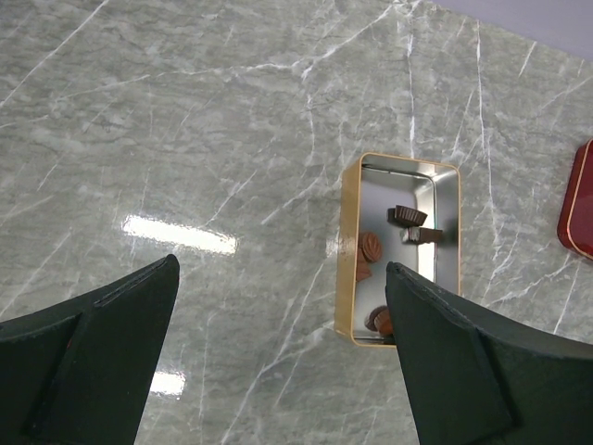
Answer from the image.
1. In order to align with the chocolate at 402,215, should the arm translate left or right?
right
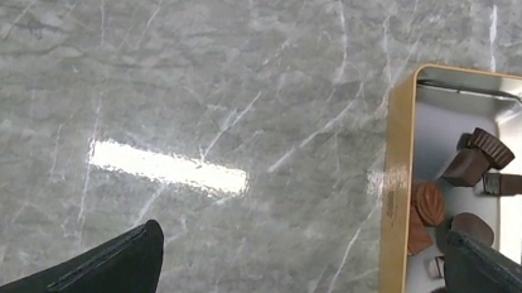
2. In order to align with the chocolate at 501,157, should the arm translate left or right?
right
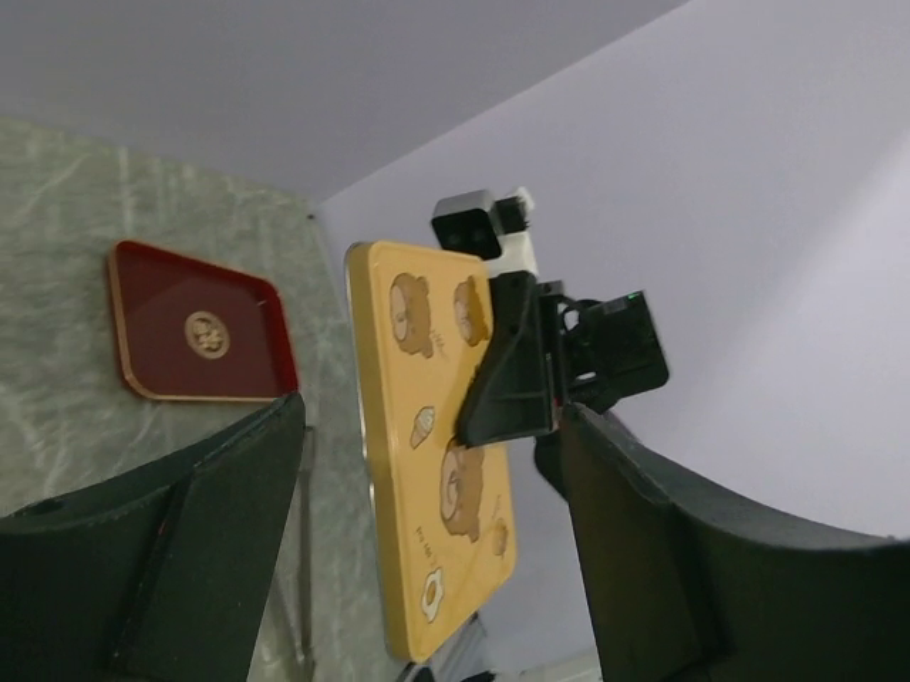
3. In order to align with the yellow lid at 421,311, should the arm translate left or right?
left
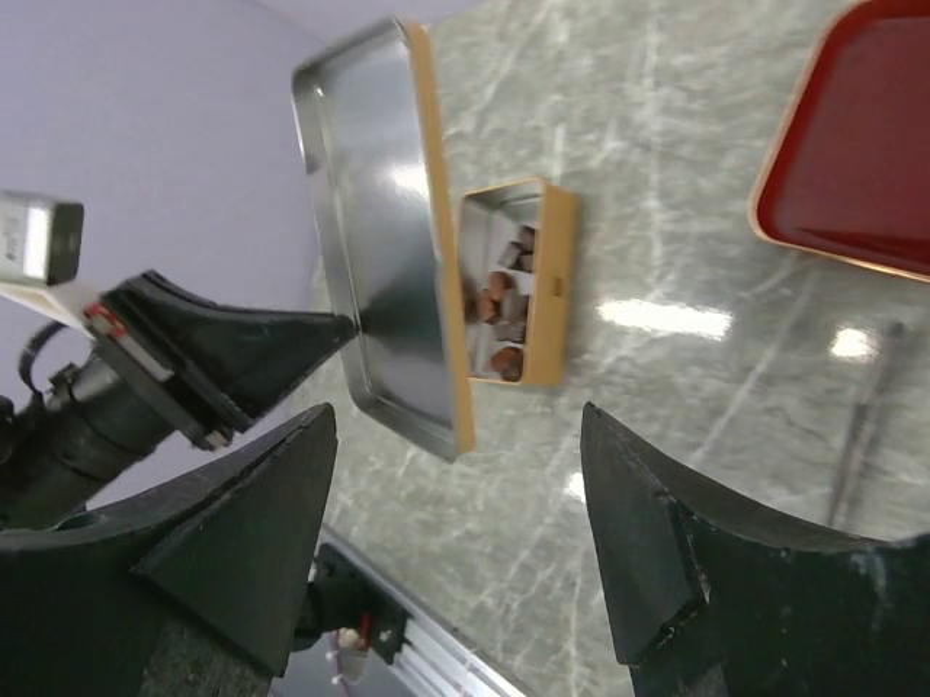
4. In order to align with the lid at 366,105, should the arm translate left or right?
left
